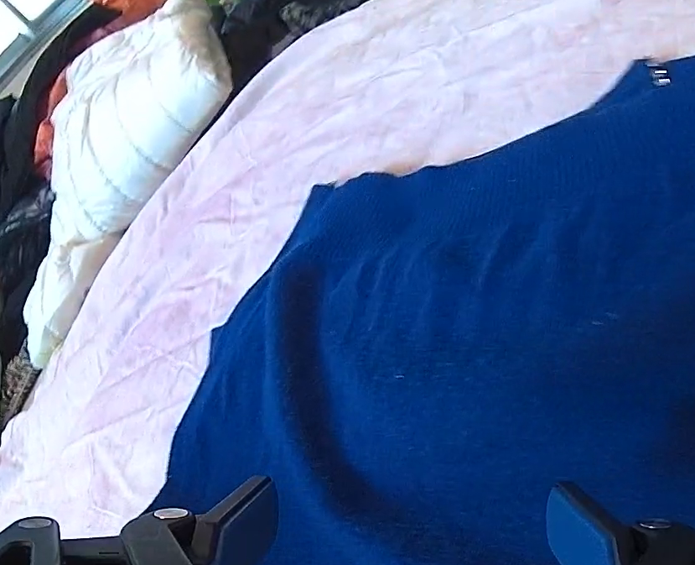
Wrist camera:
Are the camera and point column 104, row 393 separated by more than 1 meter?
[1] Yes
[2] No
Answer: [2]
Is point column 23, row 196 less than 0.5 meters from the camera?
[1] No
[2] Yes
Answer: [1]
Find the depth of point column 314, row 349.
[1] 0.310 meters
[2] 0.199 meters
[3] 0.482 meters
[4] 0.128 meters
Answer: [1]
How far does point column 421, row 452 lie from the point of view of this shot?
[1] 0.236 meters
[2] 0.392 meters
Answer: [1]
What's the range from the camera to point column 194, row 123?
[1] 1.410 meters
[2] 0.696 meters
Answer: [2]
What's the depth of point column 595, row 185 in this frame?
[1] 0.442 meters
[2] 0.258 meters
[3] 0.150 meters
Answer: [2]
